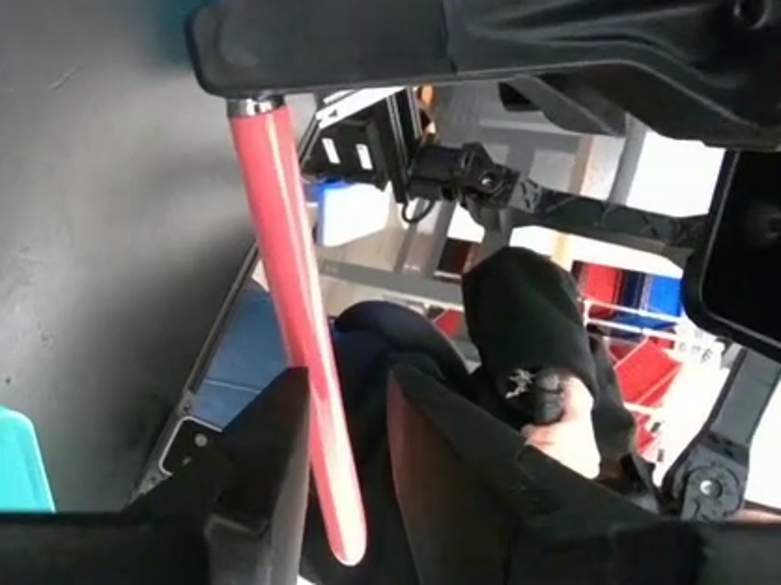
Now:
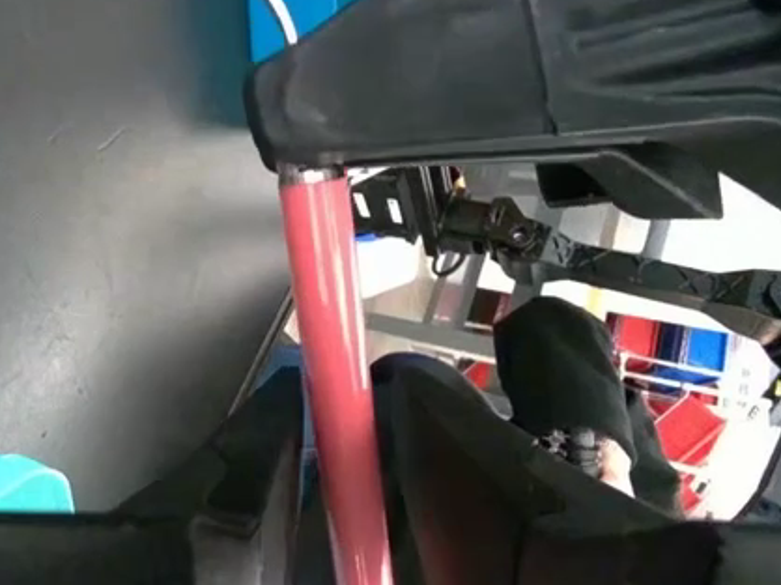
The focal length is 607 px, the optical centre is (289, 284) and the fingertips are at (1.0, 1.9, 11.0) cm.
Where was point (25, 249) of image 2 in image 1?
out of view
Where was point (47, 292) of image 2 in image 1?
[5, 235]
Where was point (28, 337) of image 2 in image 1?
out of view
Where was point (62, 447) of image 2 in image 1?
[27, 393]
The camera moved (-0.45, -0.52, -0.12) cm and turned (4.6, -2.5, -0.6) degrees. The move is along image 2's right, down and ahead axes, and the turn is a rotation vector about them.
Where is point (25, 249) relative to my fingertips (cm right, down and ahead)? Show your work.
Same point in image 1: out of view, so can't triangulate
Estimated depth: about 27.9 cm
Right of the camera = (x - centre x) * depth / focal length = (25 - 289) * 27.9 / 607 = -12.1 cm
Down from the camera = (y - centre y) * depth / focal length = (249 - 284) * 27.9 / 607 = -1.6 cm
From the fingertips = (right, down, depth) - fingertips = (-12.1, -1.6, 27.9) - (1.0, 1.9, 11.0) = (-13.1, -3.5, 16.9) cm
If I closed now, would that point be between the fingertips? no
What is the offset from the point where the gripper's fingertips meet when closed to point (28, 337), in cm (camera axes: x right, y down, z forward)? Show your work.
Same point in image 1: out of view, so can't triangulate
Estimated depth: about 29.1 cm
Right of the camera = (x - centre x) * depth / focal length = (28 - 289) * 29.1 / 607 = -12.5 cm
Down from the camera = (y - centre y) * depth / focal length = (337 - 284) * 29.1 / 607 = 2.5 cm
From the fingertips = (right, down, depth) - fingertips = (-12.5, 2.5, 29.1) - (1.0, 1.9, 11.0) = (-13.5, 0.6, 18.1) cm
If I closed now, would that point be between the fingertips? no
